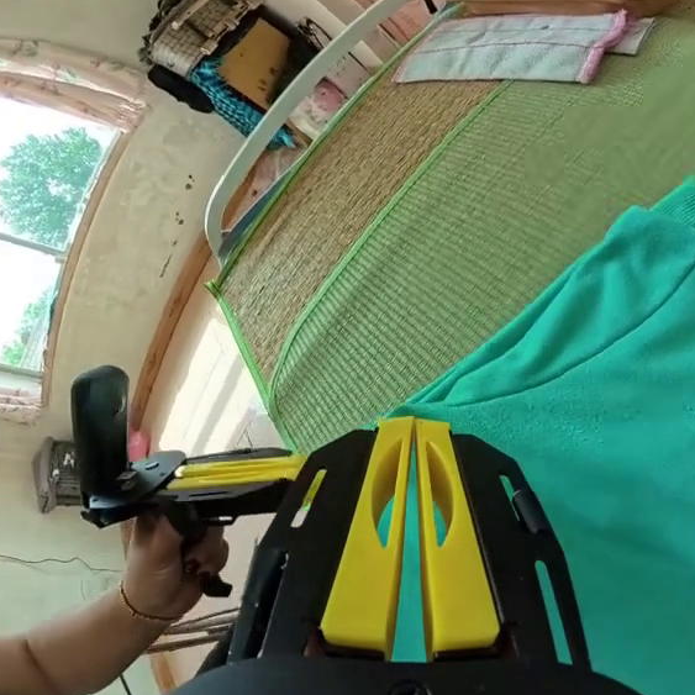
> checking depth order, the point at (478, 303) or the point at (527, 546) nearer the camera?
the point at (527, 546)
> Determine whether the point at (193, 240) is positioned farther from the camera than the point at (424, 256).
yep
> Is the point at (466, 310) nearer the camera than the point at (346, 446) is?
nope
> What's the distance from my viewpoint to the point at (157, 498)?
~7.0 in
